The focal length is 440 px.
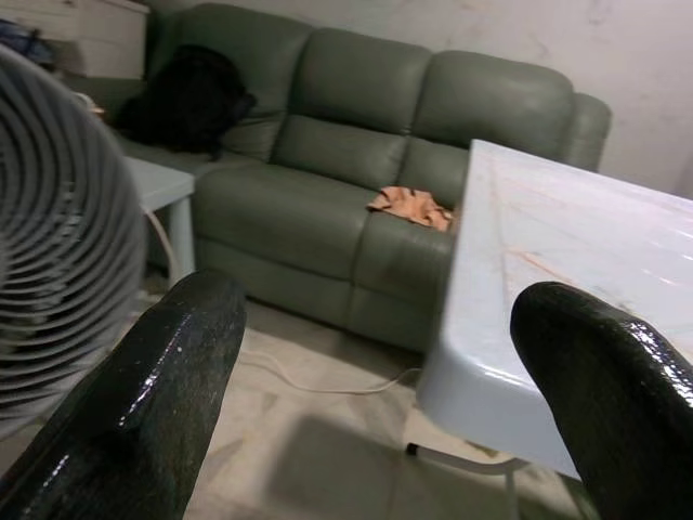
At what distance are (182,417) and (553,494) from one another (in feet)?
4.104

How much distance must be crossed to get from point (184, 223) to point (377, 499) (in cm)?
87.8

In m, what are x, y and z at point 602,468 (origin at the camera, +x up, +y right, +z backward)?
(-0.034, 0.040, -0.072)

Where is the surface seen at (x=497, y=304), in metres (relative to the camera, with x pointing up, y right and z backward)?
(-0.030, 0.092, -0.287)

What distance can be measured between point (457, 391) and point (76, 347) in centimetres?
30.8

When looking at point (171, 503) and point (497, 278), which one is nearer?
point (171, 503)

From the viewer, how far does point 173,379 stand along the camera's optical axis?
0.064 meters

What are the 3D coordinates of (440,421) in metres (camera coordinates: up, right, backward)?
(-0.086, 0.046, -0.236)

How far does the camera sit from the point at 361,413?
1.191 meters

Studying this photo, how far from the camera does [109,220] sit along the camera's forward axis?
35.4 cm

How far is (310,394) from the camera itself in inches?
47.79

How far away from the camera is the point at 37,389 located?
1.117 ft

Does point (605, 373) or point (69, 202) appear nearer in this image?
point (605, 373)

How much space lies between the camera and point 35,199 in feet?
1.027

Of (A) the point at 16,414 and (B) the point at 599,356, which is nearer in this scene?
(B) the point at 599,356

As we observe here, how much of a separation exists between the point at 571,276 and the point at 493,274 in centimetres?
7.9

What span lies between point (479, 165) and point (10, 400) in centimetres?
62.1

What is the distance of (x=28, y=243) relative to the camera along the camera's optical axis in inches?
12.36

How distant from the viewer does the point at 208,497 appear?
2.953ft

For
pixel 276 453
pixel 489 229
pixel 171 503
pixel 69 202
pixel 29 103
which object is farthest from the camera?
pixel 276 453

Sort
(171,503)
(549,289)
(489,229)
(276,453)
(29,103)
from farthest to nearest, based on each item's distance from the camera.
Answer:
(276,453), (489,229), (29,103), (549,289), (171,503)

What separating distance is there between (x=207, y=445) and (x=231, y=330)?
0.071 ft

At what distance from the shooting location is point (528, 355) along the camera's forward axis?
0.317 feet
